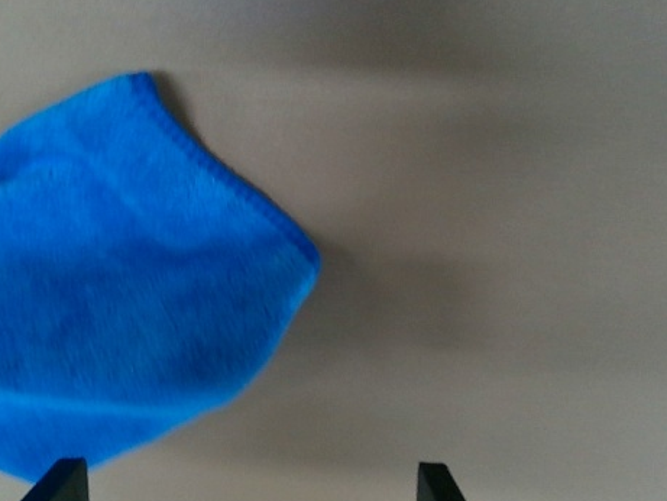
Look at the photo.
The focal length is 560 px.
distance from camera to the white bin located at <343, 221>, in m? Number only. not visible
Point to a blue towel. <75, 313>
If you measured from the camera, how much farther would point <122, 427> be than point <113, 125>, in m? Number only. 0.047
